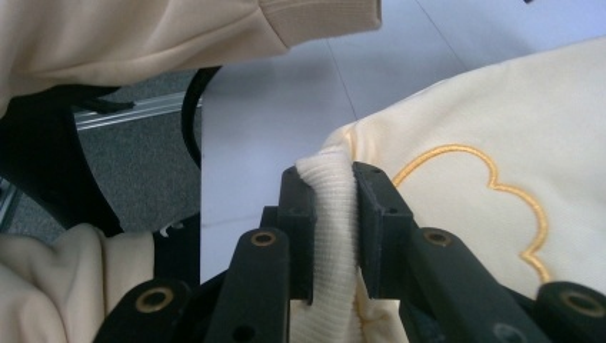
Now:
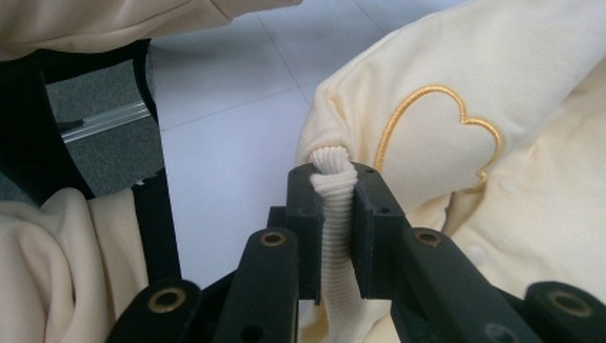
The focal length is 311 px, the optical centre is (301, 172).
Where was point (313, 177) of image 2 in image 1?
moved
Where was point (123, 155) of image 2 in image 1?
[166, 144]
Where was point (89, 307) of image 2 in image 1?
out of view
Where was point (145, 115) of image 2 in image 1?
hidden
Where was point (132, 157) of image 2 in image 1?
[173, 148]
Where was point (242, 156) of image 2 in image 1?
hidden
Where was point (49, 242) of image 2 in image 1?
[51, 319]
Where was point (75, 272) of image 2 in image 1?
out of view
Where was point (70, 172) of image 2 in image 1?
[98, 203]
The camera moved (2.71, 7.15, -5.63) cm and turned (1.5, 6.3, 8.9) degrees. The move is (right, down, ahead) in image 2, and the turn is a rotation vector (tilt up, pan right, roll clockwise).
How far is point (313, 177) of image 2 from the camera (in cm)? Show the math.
In image 1: it moved, so can't triangulate
Depth ≈ 9.5 cm
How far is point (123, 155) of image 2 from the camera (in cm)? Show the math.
In image 1: (166, 144)
Lens distortion: small
Corrected for the turn = (166, 144) rotated by (-1.5, -6.3, -8.9) degrees = (121, 176)
Parallax in y = 176 - 155 = 21 px
Pixels from centre = 176 - 172 = 4 px
Depth = (focal length · move down - pixels from centre · move ahead) / parallax = (311 · 7.15 - 4 · (-5.63)) / 21 = (2223.65 - (-22.52)) / 21 = 2246.17 / 21 = 107.0 cm
